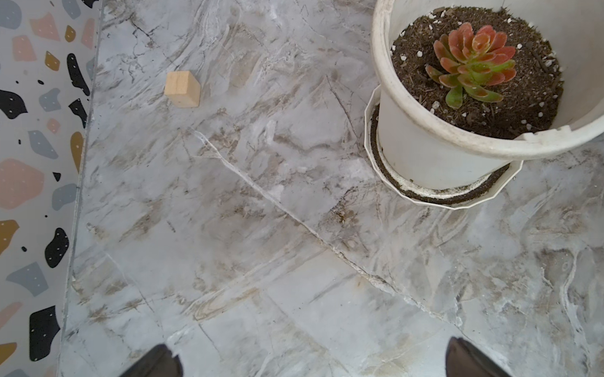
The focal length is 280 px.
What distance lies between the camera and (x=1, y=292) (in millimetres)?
316

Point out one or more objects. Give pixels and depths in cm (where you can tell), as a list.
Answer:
- small wooden cube [183,89]: 34.3 cm
- wider white pot [434,148]

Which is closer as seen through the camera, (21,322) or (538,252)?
(538,252)

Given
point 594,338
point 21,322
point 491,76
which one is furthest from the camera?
point 21,322

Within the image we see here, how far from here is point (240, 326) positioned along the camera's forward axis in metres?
0.290

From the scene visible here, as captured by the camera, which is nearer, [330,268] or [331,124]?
[330,268]

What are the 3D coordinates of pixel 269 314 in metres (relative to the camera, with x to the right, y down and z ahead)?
(-0.034, 0.125, 0.289)

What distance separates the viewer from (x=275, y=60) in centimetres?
36.5

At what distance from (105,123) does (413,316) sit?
0.438m

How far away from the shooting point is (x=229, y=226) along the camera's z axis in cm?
32.0

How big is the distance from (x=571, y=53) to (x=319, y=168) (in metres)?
0.230

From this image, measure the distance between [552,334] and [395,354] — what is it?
0.482 ft

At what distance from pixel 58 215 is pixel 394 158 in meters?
0.443

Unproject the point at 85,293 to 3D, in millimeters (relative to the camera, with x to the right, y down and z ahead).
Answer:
(-253, 115, 327)

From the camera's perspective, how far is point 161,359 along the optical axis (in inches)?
3.27

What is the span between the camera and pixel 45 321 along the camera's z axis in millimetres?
350

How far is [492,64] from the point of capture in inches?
8.00

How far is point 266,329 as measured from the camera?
285 millimetres
